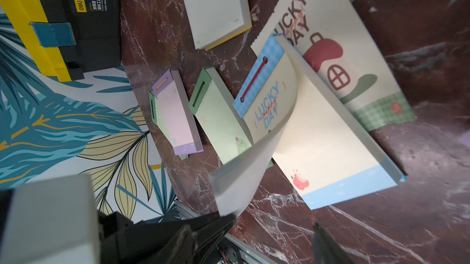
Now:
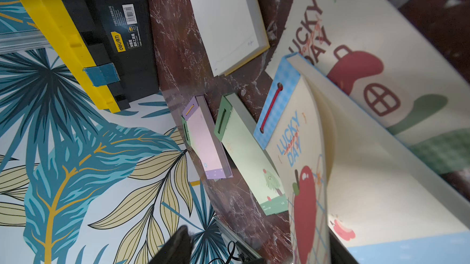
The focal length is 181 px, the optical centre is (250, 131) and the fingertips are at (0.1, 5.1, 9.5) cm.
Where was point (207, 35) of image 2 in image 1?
[194, 6]
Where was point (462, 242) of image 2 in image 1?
[374, 173]
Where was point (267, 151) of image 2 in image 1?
[244, 119]
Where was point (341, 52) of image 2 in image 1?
[315, 38]
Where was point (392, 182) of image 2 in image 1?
[338, 135]
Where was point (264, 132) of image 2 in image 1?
[244, 101]
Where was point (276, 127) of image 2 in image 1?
[256, 96]
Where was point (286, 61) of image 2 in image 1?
[273, 38]
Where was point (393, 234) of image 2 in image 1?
[334, 178]
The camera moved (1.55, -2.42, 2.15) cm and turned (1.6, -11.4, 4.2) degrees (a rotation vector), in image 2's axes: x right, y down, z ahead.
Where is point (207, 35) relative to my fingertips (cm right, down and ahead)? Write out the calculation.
Match in image 1: (194, 6)
Lens distortion: small
Corrected for the turn = (194, 6) rotated by (-1.6, 11.4, -4.2) degrees = (224, 21)
Disparity in x = 224 − 207 = 17 px
Pixels from centre = 224 − 250 = -26 px
Depth = (focal length × move right − pixels from centre × move ahead) / disparity = (181 × 1.55 − (-26) × 2.15) / 17 = (280.55 − (-55.9)) / 17 = 336.45 / 17 = 19.8 cm
Right of the camera ≈ -4.6 cm
Down from the camera ≈ -9.8 cm
Offset = (right, down, depth) − fingertips = (-4.6, -9.8, 19.8) − (0.1, 5.1, 9.5) = (-4.7, -14.9, 10.3) cm
Between the fingers? no
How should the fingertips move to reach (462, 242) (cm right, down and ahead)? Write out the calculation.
Match in image 1: (374, 173)
Lens distortion: small
Corrected for the turn = (374, 173) rotated by (-1.6, 11.4, -4.2) degrees = (441, 174)
Disparity in y = 174 − 242 = -68 px
Pixels from centre = 174 − 131 = 43 px
Depth = (focal length × move down − pixels from centre × move ahead) / disparity = (181 × (-2.42) − 43 × 2.15) / (-68) = (-438.02 − 92.45) / (-68) = -530.47 / (-68) = 7.8 cm
Right of the camera ≈ 9.2 cm
Down from the camera ≈ 4.5 cm
Offset = (right, down, depth) − fingertips = (9.2, 4.5, 7.8) − (0.1, 5.1, 9.5) = (9.1, -0.6, -1.7) cm
Between the fingers? no
